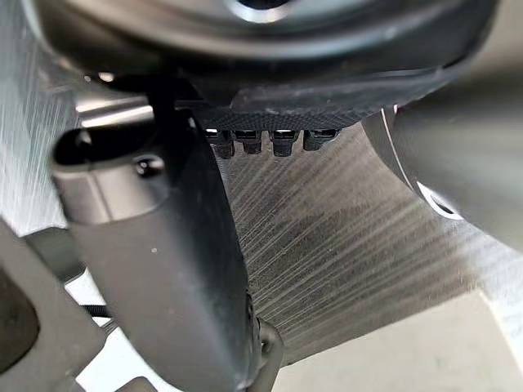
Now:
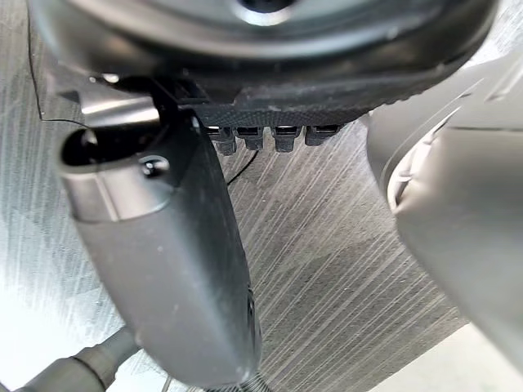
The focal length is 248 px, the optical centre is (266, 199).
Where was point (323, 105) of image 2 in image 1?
on the gripper
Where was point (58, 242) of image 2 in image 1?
hidden
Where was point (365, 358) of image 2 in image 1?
[335, 317]
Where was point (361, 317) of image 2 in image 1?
[339, 279]
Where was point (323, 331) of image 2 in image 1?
[301, 286]
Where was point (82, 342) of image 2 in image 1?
hidden
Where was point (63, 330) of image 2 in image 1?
hidden
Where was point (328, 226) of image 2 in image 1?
[326, 186]
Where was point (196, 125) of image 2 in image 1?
on the gripper
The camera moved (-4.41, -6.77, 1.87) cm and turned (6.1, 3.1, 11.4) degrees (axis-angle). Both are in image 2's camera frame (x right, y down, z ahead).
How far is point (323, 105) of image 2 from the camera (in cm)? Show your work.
Same point in image 1: it moves with the camera, so can't triangulate
Depth by eye ~ 6.1 cm
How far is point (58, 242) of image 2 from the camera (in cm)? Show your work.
Same point in image 1: hidden, so can't triangulate
Depth by eye ~ 101.2 cm
